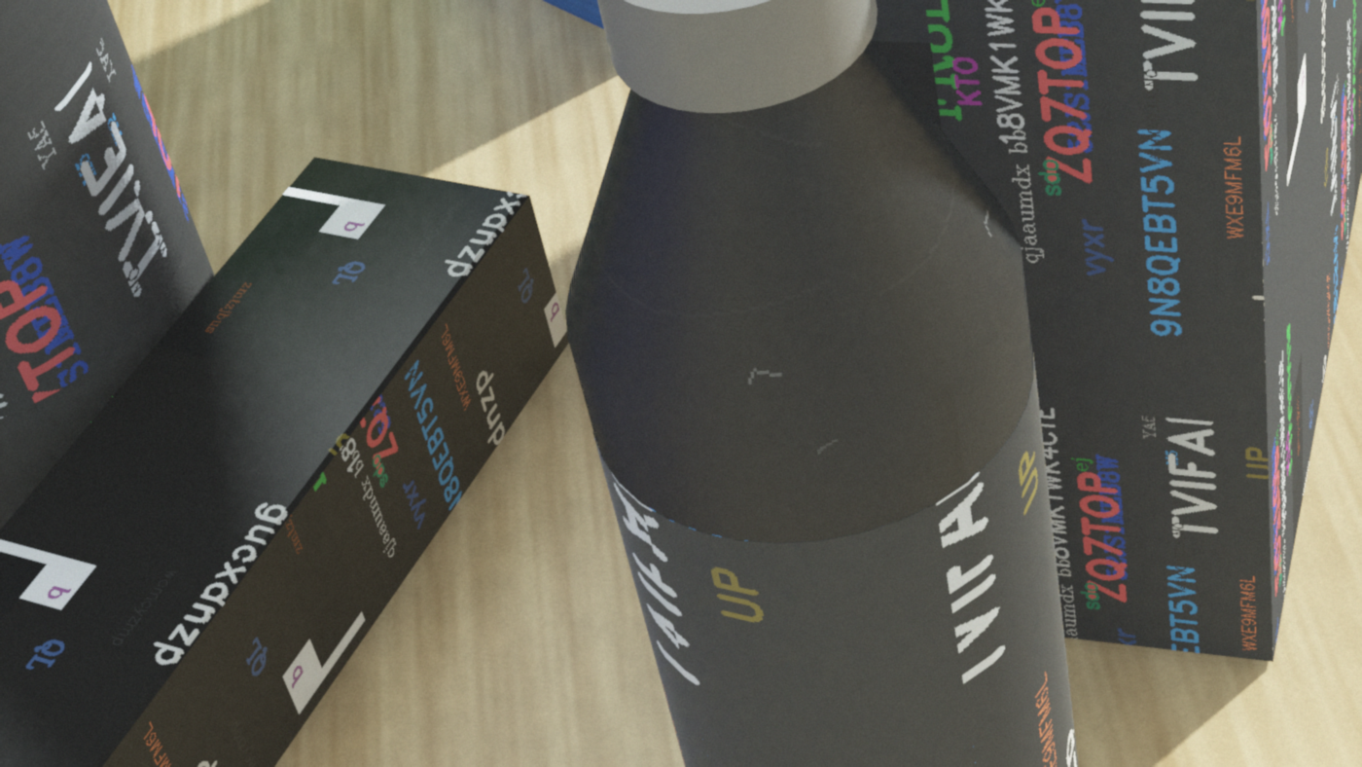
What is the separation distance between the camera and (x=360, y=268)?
451mm

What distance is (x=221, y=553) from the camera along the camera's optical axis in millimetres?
405

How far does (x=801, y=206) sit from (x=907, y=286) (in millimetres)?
16

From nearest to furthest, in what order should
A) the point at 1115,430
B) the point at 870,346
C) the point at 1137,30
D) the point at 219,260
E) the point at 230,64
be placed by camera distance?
1. the point at 870,346
2. the point at 1137,30
3. the point at 1115,430
4. the point at 219,260
5. the point at 230,64

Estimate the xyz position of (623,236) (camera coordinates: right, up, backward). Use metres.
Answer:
(-0.007, 0.017, -0.292)

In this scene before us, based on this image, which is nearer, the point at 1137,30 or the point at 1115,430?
the point at 1137,30

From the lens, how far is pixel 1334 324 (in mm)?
451

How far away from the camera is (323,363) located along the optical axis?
43.4cm

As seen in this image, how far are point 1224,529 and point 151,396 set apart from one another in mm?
181

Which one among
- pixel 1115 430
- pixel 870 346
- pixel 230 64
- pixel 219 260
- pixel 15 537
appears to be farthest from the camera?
pixel 230 64

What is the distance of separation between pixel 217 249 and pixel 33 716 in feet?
0.522

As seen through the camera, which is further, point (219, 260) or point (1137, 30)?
point (219, 260)

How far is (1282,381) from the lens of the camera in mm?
379

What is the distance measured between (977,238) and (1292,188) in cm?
9.3

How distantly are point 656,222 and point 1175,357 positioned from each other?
105 millimetres

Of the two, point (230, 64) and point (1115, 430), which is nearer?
point (1115, 430)

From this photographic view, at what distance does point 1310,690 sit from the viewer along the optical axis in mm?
395

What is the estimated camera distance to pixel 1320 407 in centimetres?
43.8

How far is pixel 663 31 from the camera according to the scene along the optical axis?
268 mm

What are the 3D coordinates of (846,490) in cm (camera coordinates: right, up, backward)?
(1.9, -1.2, -29.5)

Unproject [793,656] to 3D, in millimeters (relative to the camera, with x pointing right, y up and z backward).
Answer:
(14, -34, -315)

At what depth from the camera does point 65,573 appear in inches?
16.04

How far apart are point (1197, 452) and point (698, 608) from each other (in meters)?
0.094
